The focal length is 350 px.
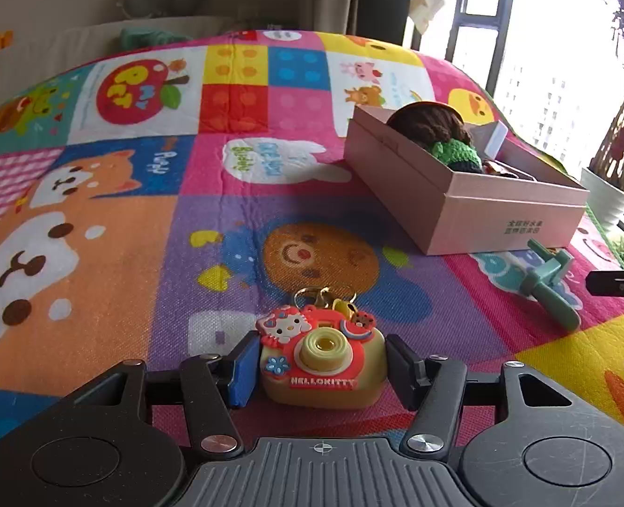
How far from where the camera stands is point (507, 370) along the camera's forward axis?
0.08 m

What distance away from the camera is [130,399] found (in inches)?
2.81

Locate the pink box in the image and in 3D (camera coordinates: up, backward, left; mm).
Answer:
[475, 201], at (38, -229, -116)

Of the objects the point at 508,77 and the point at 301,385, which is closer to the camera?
the point at 301,385

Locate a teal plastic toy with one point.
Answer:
(549, 283)

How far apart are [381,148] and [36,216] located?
31.7cm

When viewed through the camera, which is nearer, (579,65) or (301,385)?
(301,385)

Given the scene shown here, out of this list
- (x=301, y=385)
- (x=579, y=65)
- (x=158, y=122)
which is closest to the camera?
(x=301, y=385)

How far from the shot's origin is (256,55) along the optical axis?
0.49 metres

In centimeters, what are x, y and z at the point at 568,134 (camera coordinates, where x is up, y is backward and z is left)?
(83.9, -184.7, -177.3)

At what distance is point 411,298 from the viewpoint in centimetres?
20.9

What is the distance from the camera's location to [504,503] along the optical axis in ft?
0.13

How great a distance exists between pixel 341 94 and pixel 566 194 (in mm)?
369

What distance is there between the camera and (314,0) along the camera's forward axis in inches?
30.94

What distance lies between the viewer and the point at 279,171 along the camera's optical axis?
348 mm

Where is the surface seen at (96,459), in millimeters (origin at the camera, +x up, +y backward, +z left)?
(-39, -48, 41)

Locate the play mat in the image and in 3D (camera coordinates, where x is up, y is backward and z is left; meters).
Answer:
(86, 239), at (0.011, -0.214, 0.163)

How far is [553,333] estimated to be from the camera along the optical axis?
0.19 m

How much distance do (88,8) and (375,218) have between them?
139.1 cm

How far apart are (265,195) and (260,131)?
0.20 meters
